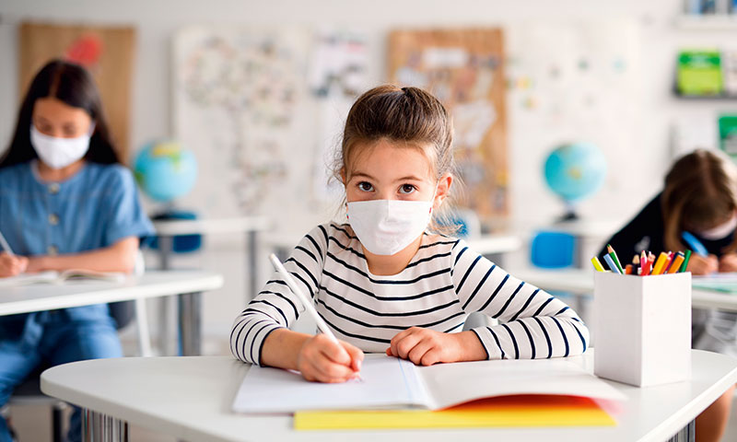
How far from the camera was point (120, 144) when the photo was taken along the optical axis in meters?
4.50

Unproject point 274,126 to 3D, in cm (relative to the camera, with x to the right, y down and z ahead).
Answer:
(-60, -60, 456)

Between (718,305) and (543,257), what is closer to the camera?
(718,305)

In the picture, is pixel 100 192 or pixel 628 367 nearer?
pixel 628 367

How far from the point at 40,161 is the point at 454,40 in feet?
9.74

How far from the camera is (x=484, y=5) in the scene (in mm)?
4434

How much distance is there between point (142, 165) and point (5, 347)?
7.64 ft

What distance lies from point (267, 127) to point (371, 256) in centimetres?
350

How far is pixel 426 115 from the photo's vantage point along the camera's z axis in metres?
1.14

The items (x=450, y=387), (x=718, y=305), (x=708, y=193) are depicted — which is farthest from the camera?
(x=708, y=193)

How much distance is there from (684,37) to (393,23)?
177cm

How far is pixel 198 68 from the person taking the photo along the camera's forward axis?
4.52 m

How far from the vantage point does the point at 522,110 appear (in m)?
4.43

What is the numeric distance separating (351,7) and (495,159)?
1.31m

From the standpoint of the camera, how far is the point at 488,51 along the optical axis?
4.44m

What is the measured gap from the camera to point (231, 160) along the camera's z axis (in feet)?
14.9

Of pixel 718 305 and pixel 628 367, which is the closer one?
pixel 628 367

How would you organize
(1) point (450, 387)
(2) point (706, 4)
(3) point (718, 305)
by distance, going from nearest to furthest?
(1) point (450, 387), (3) point (718, 305), (2) point (706, 4)

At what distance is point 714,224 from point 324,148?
2.87m

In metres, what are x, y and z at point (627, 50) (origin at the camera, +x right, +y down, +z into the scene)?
(1.57, -1.03, 4.35)

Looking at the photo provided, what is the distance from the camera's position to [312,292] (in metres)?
1.18

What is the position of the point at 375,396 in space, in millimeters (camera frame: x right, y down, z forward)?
(7, 182, 745)

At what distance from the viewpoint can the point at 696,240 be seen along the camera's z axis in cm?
203
